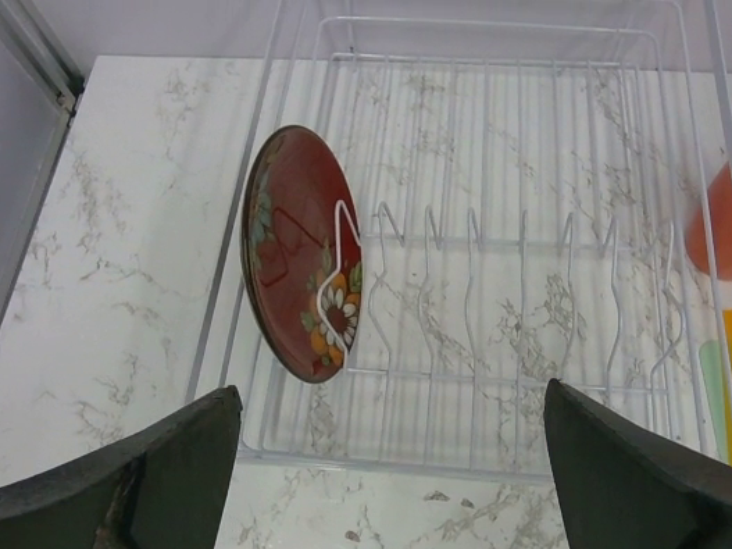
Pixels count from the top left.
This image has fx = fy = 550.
What's the camera depth reading for the pale slotted box-shaped dish rack at x=500, y=316 (cm)? Return JSON. -> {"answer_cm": 41.6}
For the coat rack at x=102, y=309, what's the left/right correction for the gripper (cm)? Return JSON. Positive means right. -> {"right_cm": null}
